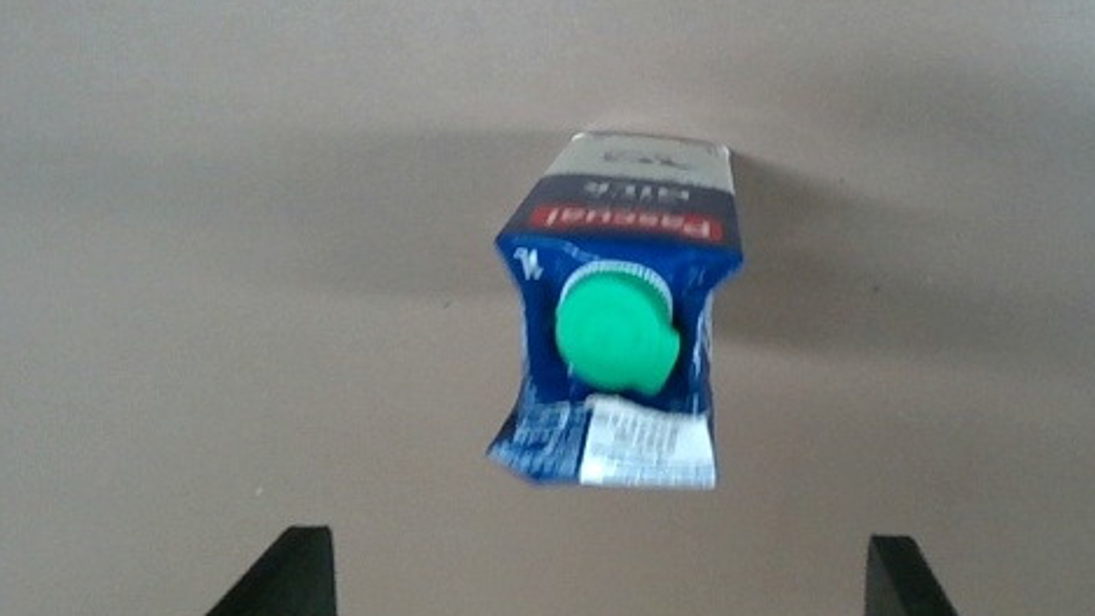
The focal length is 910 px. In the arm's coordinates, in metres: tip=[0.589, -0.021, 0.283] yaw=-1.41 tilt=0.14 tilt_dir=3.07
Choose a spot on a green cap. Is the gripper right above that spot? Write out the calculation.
Green cap: at (617, 337)
Where the gripper would land: (631, 396)
Gap right in the image: about -0.003 m
Gap up in the image: about 0.019 m
Image right, in the arm's axes = (cos(yaw), sin(yaw)) = (cos(-1.41), sin(-1.41)) = (0.160, -0.987)
Image up, in the arm's axes = (-sin(yaw), cos(yaw)) = (0.987, 0.160)
Move = gap right * image right + gap up * image up = -0.003 * (0.160, -0.987) + 0.019 * (0.987, 0.160) = (0.018, 0.006) m
New position = tip + move = (0.589, -0.021) + (0.018, 0.006) = (0.607, -0.015) m
Distance to move = sqrt(0.018^2 + 0.006^2) = 0.019 m
Lined up (within 0.02 m)? 0.019 < 0.02, so yes
